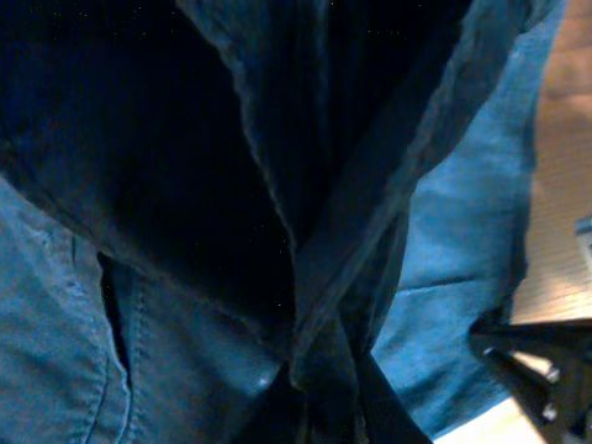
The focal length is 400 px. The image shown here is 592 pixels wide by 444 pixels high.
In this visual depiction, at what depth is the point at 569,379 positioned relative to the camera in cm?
16.7

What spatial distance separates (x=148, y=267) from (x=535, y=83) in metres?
0.24

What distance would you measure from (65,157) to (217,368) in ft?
0.44

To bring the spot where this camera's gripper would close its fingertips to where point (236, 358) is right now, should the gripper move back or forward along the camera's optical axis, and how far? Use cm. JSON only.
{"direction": "forward", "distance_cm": 13.4}

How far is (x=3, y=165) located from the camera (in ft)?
0.65

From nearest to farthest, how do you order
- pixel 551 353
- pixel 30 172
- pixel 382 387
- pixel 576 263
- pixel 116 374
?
pixel 382 387
pixel 551 353
pixel 30 172
pixel 116 374
pixel 576 263

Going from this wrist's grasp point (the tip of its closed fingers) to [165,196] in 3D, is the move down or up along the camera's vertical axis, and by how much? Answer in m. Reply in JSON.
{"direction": "up", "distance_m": 0.047}

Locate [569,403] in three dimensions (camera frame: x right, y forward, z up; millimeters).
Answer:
(121, 165, -81)

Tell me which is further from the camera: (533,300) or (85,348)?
(533,300)

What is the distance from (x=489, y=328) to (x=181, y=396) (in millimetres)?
182

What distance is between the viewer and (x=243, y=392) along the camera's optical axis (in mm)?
233

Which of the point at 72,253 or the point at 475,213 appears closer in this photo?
the point at 72,253

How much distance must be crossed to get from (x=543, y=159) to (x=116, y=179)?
24.1 centimetres

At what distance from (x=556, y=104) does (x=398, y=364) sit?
184mm

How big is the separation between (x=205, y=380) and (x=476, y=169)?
0.20 meters

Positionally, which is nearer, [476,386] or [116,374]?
[116,374]

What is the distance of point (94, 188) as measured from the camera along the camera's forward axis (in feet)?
0.68

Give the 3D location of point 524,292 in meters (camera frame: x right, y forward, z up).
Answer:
(0.150, 0.248, -0.046)

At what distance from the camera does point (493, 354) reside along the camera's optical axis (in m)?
0.23

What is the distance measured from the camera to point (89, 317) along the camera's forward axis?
0.706 ft

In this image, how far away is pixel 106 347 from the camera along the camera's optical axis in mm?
220

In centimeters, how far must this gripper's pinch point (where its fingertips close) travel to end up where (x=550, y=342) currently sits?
14.6

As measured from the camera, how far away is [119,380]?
222mm

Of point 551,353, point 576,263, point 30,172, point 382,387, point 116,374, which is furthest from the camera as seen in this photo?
point 576,263

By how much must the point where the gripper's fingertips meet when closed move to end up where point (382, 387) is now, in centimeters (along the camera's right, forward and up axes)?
(0.8, -2.4, 0.4)

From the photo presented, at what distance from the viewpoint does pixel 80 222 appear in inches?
8.06

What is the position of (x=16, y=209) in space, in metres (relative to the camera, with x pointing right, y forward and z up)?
(-0.134, 0.204, 0.006)
